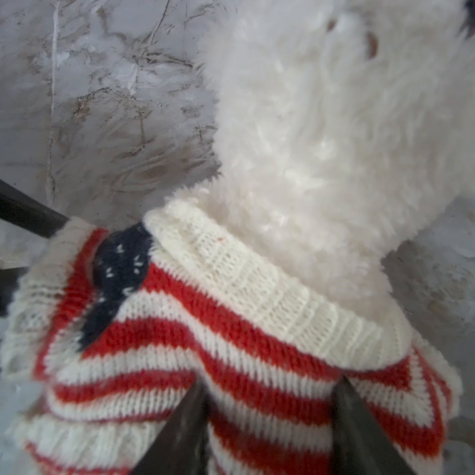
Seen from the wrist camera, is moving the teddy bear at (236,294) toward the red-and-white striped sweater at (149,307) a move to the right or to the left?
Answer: left
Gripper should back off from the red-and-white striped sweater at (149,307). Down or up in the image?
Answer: down
